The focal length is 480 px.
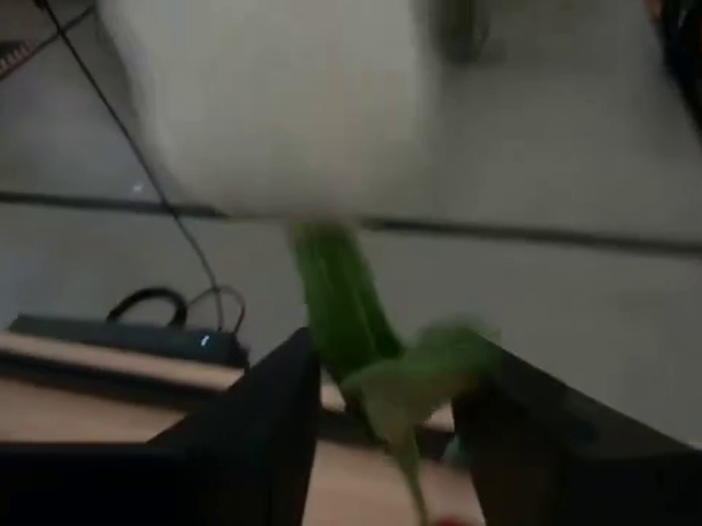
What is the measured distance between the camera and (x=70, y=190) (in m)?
2.089

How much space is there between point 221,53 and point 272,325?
144.0 centimetres

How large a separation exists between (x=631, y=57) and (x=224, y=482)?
2.874m

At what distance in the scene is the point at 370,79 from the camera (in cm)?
7.3

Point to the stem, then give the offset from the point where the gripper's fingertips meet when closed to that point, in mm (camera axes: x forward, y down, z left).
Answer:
[345, 316], offset (-25, -10, 9)

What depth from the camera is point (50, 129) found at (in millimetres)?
2489

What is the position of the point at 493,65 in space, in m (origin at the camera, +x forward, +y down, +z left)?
(2.415, -0.999, -0.717)

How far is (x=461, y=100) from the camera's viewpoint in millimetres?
2223

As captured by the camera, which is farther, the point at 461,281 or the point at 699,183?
the point at 699,183

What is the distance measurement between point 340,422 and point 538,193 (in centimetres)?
161.7

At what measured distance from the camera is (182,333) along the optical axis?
2.686ft

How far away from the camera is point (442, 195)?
178.7 cm

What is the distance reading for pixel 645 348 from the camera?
129.6 cm

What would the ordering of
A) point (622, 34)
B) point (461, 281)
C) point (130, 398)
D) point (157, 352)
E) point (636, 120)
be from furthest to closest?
point (622, 34), point (636, 120), point (461, 281), point (157, 352), point (130, 398)

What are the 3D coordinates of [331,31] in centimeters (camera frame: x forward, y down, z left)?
(7.2, -3.5, 0.3)

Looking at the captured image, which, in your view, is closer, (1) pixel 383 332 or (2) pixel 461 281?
(1) pixel 383 332

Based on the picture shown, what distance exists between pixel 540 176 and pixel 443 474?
1702 millimetres

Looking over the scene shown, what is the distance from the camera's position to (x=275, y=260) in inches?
65.46
